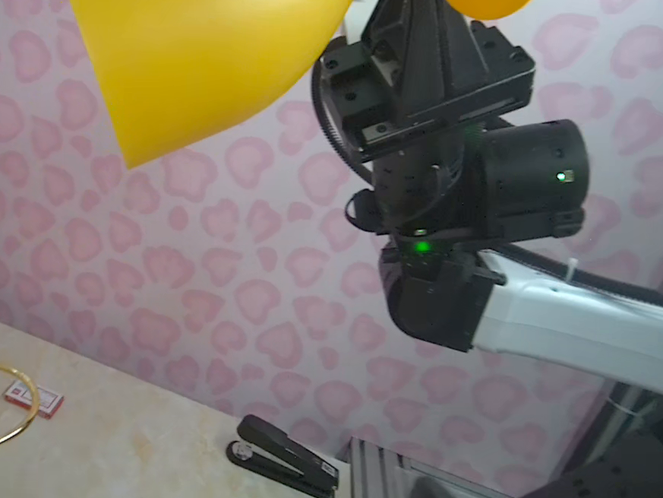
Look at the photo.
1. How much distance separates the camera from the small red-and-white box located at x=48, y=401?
Approximately 64.6 centimetres.
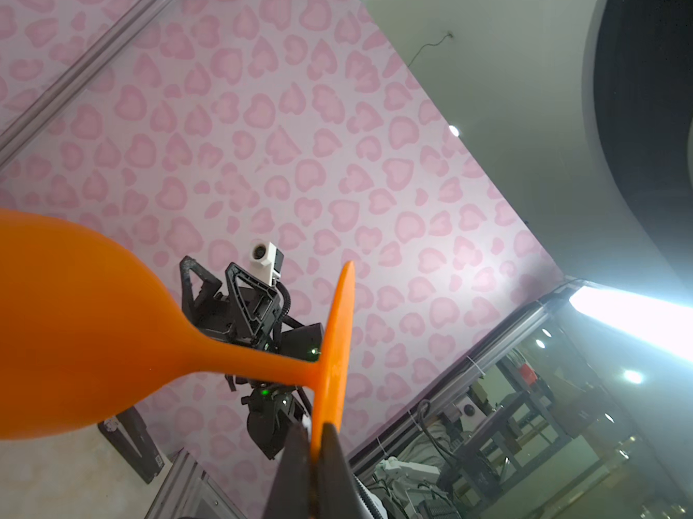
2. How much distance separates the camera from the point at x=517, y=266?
Approximately 84.6 centimetres.
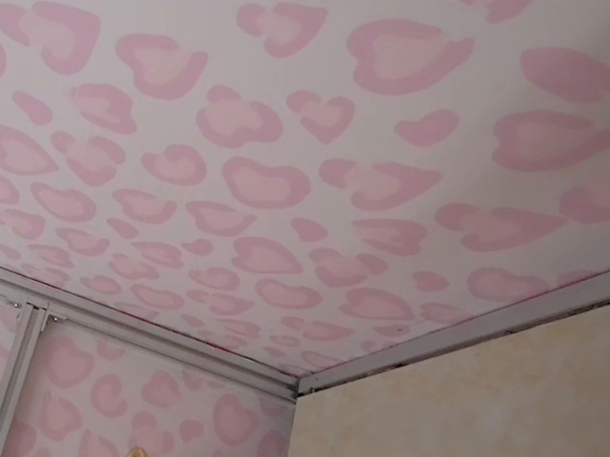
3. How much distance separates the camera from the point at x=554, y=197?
Approximately 50.2 centimetres.
